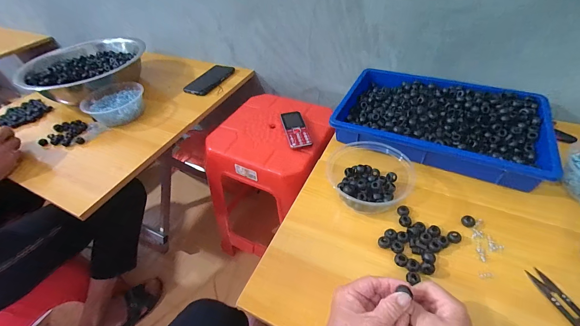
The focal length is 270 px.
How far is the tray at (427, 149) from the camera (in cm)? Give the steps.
Opposite edges: (331, 115), (562, 172)
True span ≈ 48.5 cm
Span in the image = √((562 - 331)² + (172 - 115)²) = 238 px
Distance from the camera = focal length × true span / span in the image = 270 × 48.5 / 238 = 55.0 cm
